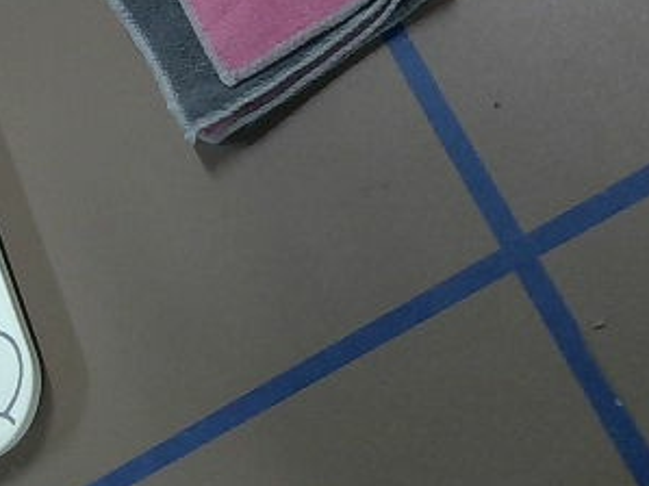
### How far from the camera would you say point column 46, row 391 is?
45.7 cm

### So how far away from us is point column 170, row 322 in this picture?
43.6 cm

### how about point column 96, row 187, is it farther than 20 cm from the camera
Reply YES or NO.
YES

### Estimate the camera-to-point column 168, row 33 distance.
45.7 cm

